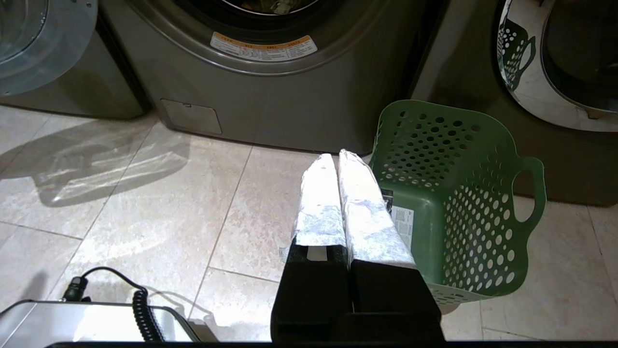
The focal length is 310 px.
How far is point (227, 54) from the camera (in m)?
0.725
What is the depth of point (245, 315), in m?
0.723
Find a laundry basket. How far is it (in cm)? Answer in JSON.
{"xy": [459, 194], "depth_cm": 80.0}
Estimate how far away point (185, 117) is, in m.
0.923
